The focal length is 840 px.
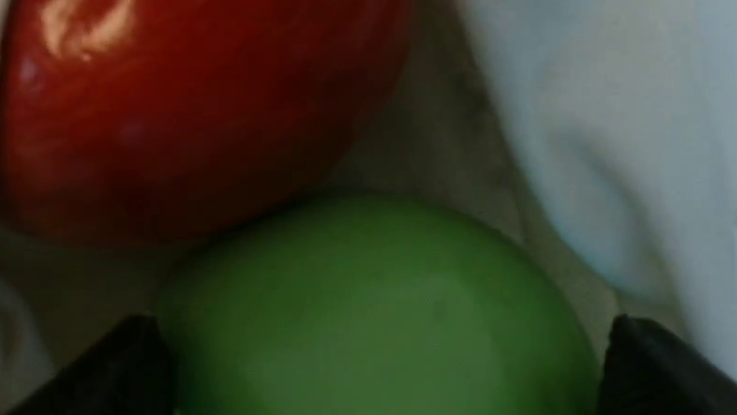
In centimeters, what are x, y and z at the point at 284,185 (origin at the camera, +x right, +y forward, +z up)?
(-1.2, 11.7, 0.3)

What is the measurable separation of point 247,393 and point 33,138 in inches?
1.62

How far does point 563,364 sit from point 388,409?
0.03 m

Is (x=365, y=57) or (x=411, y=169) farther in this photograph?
(x=411, y=169)

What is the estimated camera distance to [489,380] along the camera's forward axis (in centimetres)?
11.1

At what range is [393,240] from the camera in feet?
0.39

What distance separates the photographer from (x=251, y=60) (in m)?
0.10

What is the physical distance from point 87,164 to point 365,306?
39mm

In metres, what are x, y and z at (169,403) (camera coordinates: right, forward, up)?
(-0.027, 0.118, -0.027)

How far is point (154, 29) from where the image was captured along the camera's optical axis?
0.321ft

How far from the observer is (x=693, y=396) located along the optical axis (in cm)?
9.3

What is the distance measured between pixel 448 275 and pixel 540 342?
1.6cm

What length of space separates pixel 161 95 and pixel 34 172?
0.02 m

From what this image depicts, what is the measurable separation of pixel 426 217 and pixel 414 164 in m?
0.03

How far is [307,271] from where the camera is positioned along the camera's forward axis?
0.375 ft

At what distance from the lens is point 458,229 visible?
124mm

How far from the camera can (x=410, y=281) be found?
114mm

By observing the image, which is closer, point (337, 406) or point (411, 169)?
point (337, 406)

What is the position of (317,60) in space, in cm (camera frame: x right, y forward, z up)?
(-0.6, 10.6, 1.9)

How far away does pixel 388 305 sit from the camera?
0.11 metres
